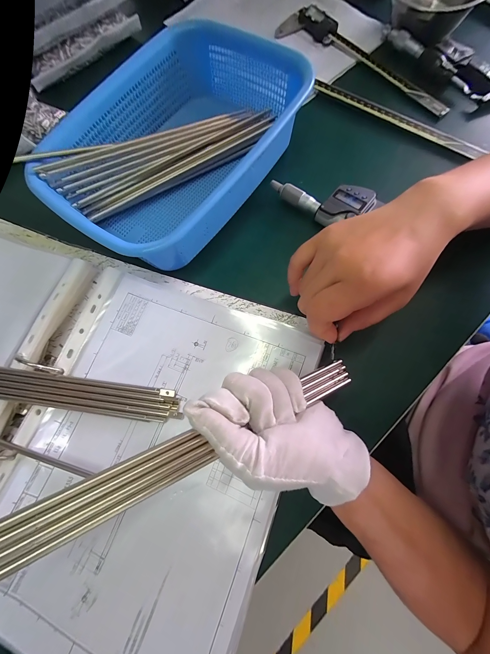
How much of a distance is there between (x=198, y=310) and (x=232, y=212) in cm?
13.3

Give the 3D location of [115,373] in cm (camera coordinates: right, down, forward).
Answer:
(-12.3, 4.4, 23.5)

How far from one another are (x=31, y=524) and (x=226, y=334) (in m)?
0.172

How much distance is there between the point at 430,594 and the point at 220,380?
22.3 centimetres

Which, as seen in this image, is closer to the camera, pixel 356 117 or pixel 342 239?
pixel 342 239

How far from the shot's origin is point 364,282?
0.162m

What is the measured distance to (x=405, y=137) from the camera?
0.306 m

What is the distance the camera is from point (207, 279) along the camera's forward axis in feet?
0.931

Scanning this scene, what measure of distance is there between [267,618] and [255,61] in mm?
1242

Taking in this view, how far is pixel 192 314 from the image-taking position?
9.76 inches

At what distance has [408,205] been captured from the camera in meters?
0.179

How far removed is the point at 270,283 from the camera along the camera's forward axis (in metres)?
0.288

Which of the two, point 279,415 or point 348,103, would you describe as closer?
point 279,415

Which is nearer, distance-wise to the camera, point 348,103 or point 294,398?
point 294,398

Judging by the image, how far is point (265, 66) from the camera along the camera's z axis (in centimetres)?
28.4

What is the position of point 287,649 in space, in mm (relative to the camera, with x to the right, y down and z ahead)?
(123, 921, 709)

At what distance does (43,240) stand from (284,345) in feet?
1.047

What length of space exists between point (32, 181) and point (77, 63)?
0.949 feet

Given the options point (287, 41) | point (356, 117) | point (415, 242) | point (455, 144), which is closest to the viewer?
point (415, 242)

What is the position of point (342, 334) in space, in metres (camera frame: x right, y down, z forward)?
(0.081, 0.006, 0.206)

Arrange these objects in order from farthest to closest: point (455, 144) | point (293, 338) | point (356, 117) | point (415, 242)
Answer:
1. point (356, 117)
2. point (455, 144)
3. point (293, 338)
4. point (415, 242)

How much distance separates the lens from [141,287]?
0.257 m

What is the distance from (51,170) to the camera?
256 mm
